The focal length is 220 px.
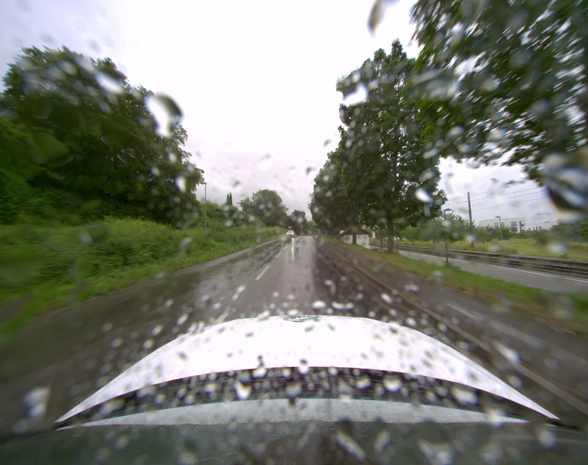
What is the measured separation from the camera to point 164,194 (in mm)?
22536

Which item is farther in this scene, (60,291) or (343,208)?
(343,208)

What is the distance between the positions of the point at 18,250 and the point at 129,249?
2.91 m

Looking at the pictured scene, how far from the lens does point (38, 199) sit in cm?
1299

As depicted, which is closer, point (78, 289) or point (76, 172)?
point (78, 289)

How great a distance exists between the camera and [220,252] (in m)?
14.2

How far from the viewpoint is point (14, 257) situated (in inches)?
196

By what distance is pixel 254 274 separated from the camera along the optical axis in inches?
315

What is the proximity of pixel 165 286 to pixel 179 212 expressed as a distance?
544 inches

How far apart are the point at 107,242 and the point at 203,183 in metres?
15.6

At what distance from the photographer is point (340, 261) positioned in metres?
11.0

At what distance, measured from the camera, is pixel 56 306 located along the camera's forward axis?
466 cm

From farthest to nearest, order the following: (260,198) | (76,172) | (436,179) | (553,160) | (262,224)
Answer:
(260,198) > (262,224) > (76,172) > (436,179) > (553,160)

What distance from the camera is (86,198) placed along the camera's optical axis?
53.3ft

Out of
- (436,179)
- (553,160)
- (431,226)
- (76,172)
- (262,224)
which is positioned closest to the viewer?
(553,160)

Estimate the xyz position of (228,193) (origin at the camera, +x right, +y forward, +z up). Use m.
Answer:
(-17.08, 59.00, 10.03)

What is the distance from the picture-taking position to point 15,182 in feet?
34.5

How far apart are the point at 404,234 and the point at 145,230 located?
68801 mm

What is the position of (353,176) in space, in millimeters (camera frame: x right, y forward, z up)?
(3610, 13520, 3334)

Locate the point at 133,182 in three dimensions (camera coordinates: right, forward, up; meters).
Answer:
(-11.60, 16.46, 3.59)

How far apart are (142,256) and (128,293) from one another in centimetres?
231

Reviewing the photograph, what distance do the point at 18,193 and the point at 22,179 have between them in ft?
3.32

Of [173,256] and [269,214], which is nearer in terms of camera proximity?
[173,256]
